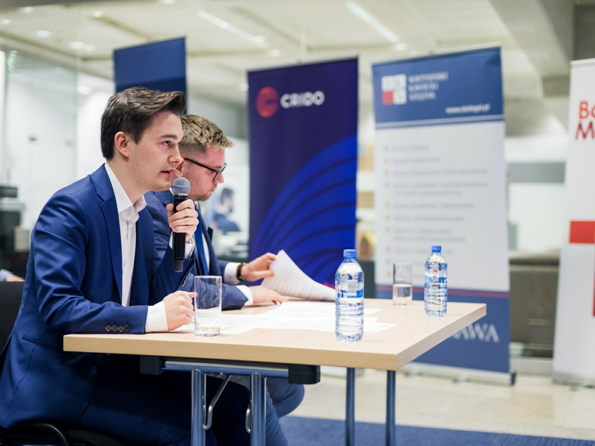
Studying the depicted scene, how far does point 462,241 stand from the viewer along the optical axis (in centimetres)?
418

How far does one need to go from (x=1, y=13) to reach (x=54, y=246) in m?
4.44

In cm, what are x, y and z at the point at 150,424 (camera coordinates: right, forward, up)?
(-35, 158, -49)

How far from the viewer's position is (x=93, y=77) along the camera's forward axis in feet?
20.4

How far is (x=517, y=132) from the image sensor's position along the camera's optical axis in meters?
5.16

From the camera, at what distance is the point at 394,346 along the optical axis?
1.33 metres

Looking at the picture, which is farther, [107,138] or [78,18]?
[78,18]

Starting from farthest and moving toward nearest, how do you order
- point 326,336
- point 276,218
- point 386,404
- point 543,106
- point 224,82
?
1. point 224,82
2. point 543,106
3. point 276,218
4. point 386,404
5. point 326,336

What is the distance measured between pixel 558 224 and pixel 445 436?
93.9 inches

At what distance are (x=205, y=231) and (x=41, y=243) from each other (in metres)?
0.82

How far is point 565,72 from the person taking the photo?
15.4ft

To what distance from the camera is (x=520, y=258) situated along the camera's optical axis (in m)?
4.97

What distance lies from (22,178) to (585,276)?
4.11 metres

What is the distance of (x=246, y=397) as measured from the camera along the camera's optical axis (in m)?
1.88

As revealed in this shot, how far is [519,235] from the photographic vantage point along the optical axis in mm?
5087

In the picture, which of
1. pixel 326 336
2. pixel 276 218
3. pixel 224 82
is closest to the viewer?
pixel 326 336

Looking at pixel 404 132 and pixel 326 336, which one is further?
pixel 404 132

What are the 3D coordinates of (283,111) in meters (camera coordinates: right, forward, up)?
(-0.09, 4.20, 0.71)

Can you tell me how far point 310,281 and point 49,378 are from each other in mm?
1059

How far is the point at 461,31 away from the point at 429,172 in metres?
2.41

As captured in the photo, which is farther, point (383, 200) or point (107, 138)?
point (383, 200)

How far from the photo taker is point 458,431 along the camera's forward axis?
11.1 feet

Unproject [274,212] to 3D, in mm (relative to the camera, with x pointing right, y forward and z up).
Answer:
(-147, 4226, 67)
